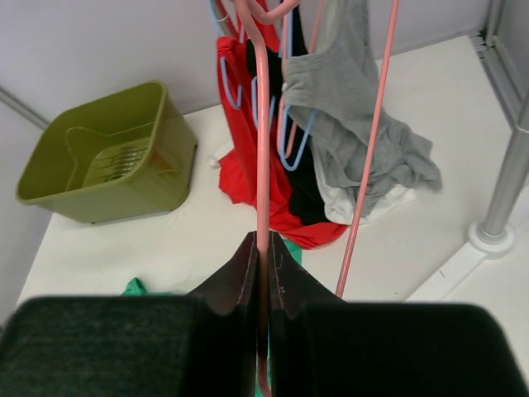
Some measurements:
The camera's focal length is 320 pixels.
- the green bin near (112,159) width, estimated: 16 inches
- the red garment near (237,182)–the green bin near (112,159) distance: 18 inches
